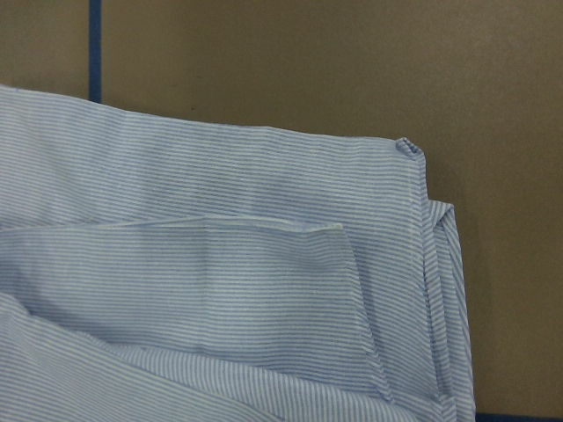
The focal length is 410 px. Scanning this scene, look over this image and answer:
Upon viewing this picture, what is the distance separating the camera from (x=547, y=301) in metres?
0.211

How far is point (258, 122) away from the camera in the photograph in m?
0.251

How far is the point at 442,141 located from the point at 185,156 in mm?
150

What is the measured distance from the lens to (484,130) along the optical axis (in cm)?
22.2

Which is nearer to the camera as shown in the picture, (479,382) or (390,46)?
(479,382)

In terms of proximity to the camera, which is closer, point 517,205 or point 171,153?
point 517,205

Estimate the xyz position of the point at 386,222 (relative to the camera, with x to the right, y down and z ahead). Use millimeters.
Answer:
(56, 7, 219)

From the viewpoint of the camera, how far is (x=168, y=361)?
9.22 inches

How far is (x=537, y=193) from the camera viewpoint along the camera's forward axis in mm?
214

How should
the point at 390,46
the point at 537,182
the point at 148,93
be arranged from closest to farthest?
the point at 537,182 < the point at 390,46 < the point at 148,93

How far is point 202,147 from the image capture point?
0.246m

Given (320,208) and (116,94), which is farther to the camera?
(116,94)

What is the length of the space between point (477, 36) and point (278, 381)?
0.724 ft

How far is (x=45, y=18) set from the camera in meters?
0.290

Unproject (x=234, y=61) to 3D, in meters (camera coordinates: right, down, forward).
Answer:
(-0.030, -0.094, 0.257)

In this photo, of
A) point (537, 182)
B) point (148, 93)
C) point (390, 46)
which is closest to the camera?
point (537, 182)

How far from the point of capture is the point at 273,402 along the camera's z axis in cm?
22.1

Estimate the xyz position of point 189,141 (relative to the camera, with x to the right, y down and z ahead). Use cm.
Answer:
(-5.7, -4.1, 24.9)

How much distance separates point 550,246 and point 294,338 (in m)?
0.144

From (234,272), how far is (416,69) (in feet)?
0.511

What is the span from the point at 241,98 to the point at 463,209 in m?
0.146

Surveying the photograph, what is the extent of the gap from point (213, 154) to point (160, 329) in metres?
0.112

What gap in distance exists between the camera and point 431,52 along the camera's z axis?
9.08 inches
